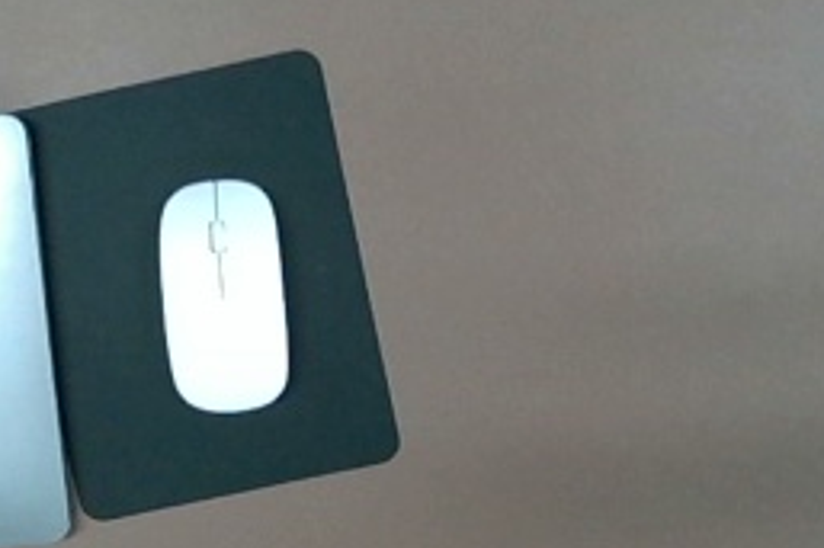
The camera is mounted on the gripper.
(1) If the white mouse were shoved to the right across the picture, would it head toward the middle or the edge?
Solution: The middle
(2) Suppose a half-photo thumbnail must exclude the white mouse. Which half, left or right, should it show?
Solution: Right
